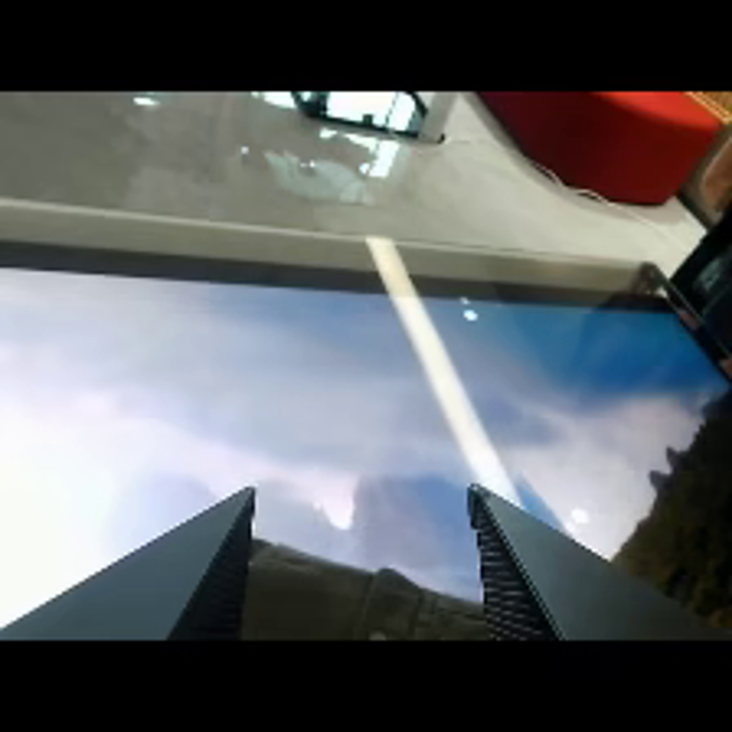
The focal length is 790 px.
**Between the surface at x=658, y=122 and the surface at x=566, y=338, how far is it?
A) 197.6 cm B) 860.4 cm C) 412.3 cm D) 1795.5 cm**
A

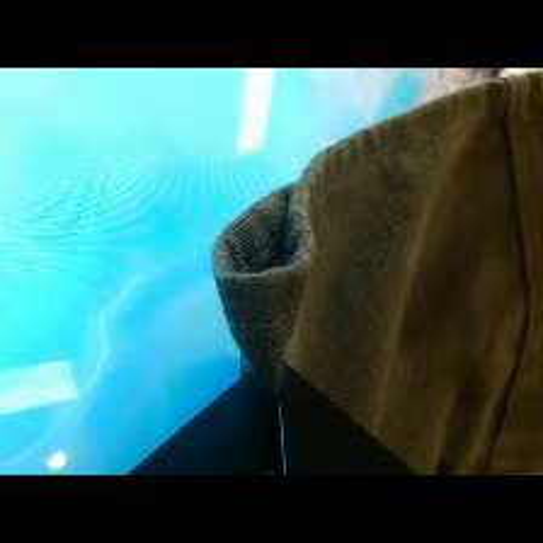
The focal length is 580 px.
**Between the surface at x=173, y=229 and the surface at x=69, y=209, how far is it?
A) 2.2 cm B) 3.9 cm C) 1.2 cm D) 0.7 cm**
B

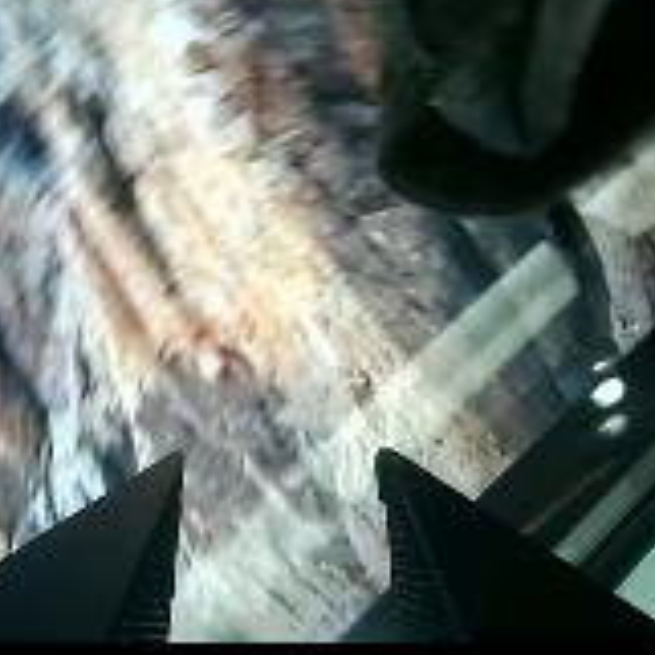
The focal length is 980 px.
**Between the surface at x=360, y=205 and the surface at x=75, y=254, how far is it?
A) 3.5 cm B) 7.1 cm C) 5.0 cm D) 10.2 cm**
D

